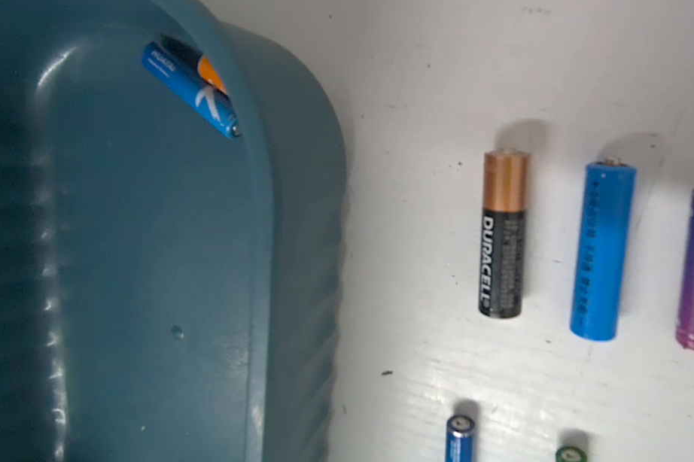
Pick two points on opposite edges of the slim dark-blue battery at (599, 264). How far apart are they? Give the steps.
Real size ~ 4.9 cm
Opposite edges: (591, 340), (612, 159)
Size in the image = sqrt((612 - 591)**2 + (340 - 159)**2) = 182 px
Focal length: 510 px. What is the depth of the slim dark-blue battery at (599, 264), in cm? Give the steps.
Depth = focal length * real size / size in the image = 510 * 4.9 / 182 = 13.7 cm
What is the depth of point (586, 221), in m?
0.146
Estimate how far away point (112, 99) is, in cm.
19.4
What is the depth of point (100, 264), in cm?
21.1
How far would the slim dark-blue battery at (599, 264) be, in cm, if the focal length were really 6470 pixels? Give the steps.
Depth = focal length * real size / size in the image = 6470 * 4.9 / 182 = 174.2 cm
